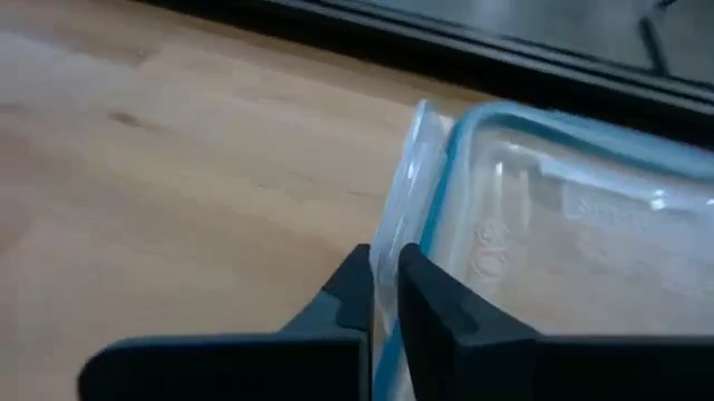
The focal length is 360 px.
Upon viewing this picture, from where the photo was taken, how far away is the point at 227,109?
16.0 centimetres

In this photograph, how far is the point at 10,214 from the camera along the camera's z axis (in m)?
0.124

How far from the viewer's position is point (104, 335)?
0.106 meters

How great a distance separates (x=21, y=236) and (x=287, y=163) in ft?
0.304

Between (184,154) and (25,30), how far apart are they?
0.119 meters

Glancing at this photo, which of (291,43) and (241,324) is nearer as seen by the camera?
(241,324)

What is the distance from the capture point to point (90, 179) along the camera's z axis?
134 mm

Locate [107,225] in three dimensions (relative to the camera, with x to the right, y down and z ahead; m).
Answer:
(-0.087, 0.008, 0.125)

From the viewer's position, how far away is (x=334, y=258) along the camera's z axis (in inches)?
4.97

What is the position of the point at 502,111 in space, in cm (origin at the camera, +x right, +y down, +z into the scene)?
(6.6, -4.1, 16.3)

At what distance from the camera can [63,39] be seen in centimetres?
17.6

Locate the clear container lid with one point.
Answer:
[580, 223]

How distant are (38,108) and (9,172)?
0.034m

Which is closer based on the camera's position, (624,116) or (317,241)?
(317,241)

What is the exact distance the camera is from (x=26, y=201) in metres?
0.127

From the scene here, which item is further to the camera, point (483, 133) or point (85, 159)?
point (483, 133)

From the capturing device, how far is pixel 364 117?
16.5cm

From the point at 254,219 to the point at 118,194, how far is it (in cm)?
5.2
